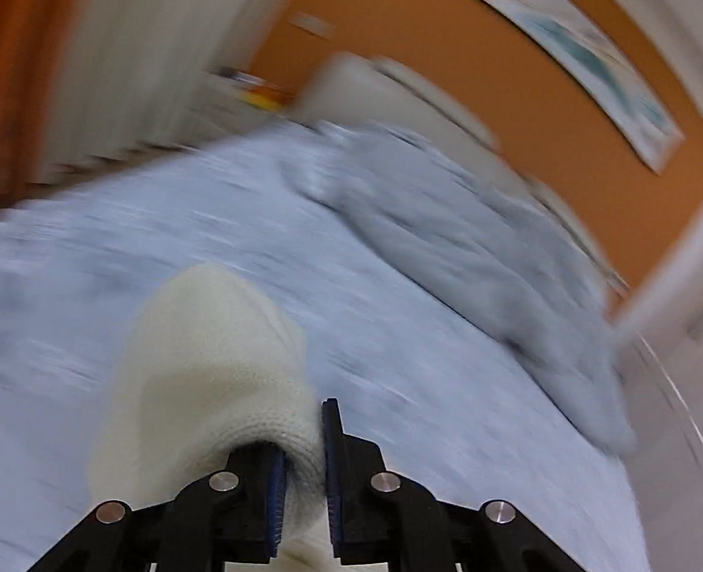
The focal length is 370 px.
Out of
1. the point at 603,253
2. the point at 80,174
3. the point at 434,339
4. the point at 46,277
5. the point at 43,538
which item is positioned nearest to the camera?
the point at 43,538

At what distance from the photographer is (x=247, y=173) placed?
77.3cm

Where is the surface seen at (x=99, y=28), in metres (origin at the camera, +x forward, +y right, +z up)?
(0.704, -0.688, 0.777)

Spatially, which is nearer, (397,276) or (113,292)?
(113,292)

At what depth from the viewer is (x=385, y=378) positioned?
1.710 feet

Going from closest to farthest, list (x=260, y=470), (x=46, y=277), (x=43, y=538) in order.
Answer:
(x=260, y=470), (x=43, y=538), (x=46, y=277)

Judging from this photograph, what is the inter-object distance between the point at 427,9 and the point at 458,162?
836 mm

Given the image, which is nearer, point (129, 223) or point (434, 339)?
point (129, 223)

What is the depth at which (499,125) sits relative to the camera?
5.296 ft

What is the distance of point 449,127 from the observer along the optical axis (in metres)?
1.51

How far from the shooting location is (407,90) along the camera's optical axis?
1505 millimetres

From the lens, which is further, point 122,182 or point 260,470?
point 122,182

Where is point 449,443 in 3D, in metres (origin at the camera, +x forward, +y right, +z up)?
(0.499, 0.149, -0.225)

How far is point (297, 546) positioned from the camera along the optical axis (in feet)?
0.84

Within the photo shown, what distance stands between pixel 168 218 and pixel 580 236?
1.85 m

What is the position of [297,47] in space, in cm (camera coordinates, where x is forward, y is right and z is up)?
(160.5, -23.3, 121.9)

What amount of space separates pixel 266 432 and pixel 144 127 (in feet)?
5.25

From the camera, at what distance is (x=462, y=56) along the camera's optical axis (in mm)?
1519

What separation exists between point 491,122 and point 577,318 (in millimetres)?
982

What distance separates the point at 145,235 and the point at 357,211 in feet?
1.72

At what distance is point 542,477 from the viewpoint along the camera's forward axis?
59.3cm

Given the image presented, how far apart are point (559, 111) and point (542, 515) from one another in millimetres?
1793

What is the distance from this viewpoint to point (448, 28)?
1476mm
